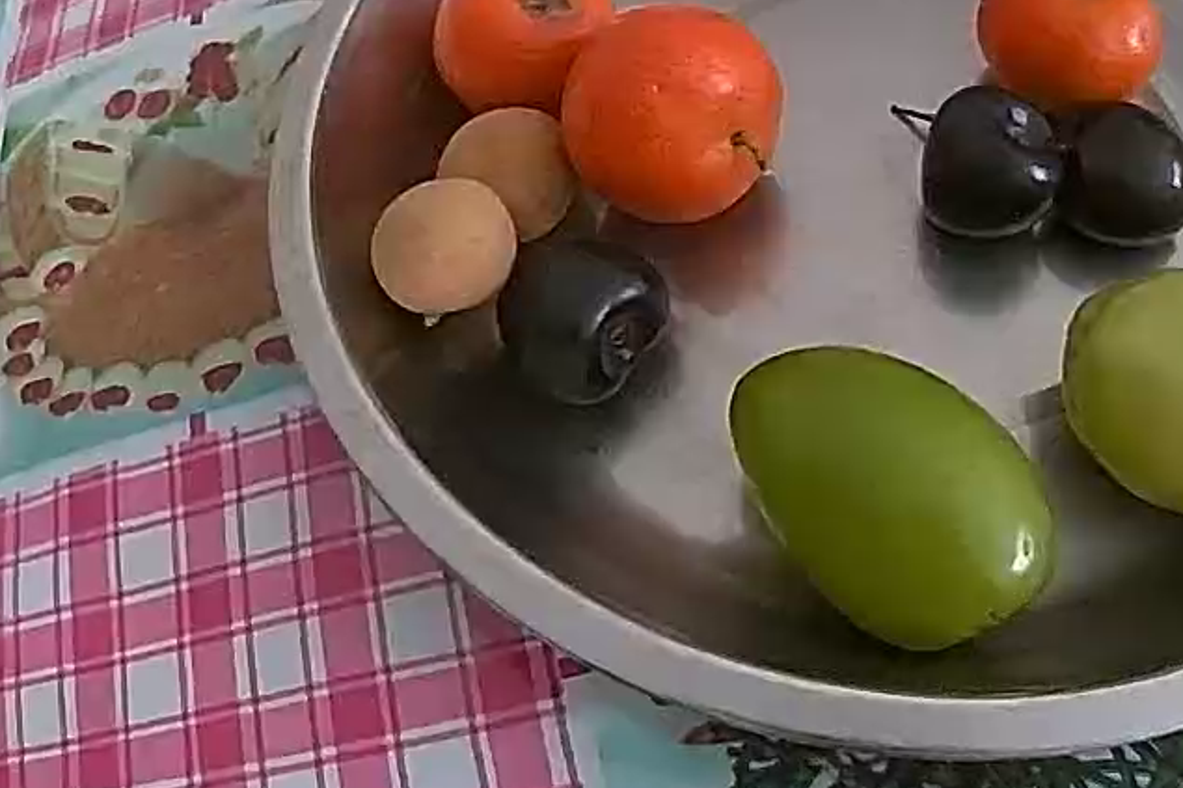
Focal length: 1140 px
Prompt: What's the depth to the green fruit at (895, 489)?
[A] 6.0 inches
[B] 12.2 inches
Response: A

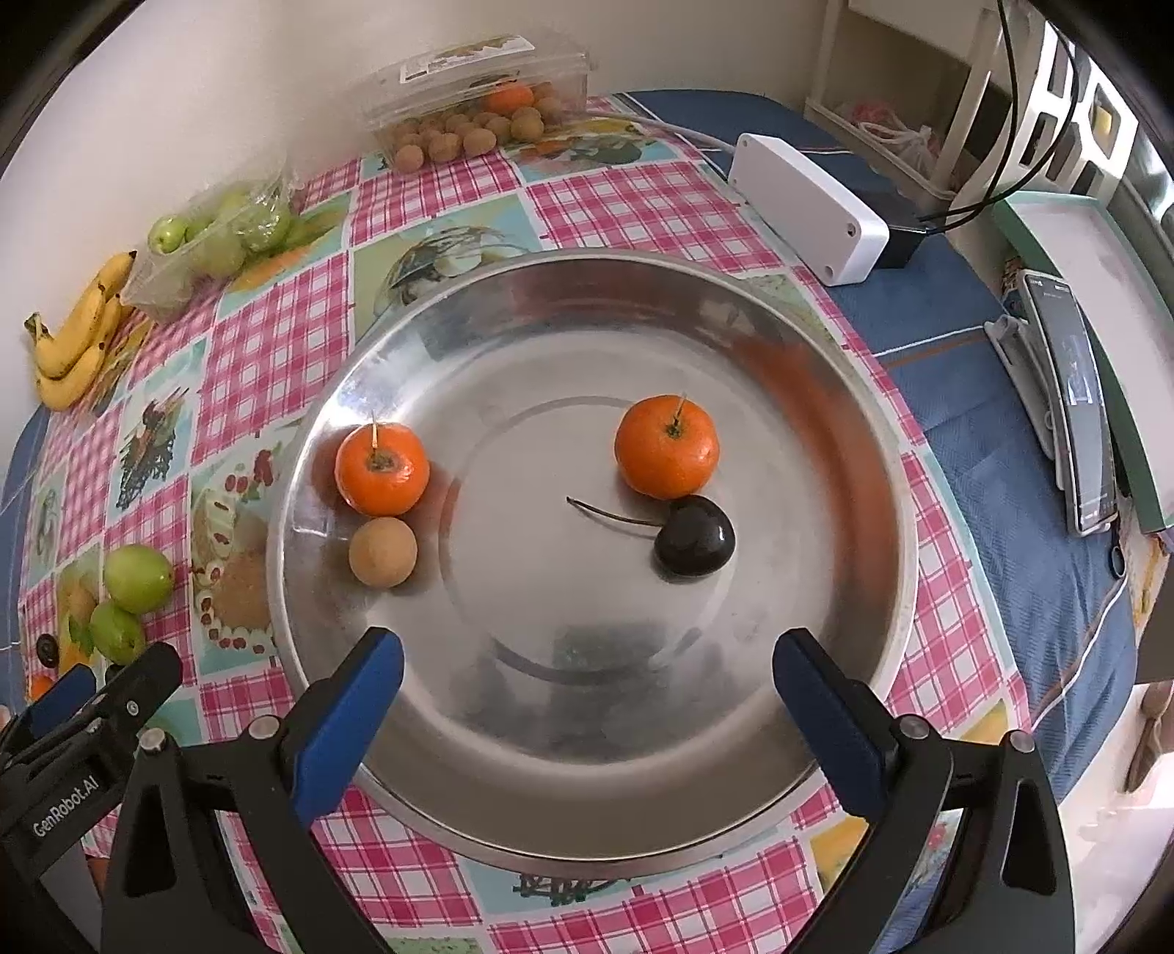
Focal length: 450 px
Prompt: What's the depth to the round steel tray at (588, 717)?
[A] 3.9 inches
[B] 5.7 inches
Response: B

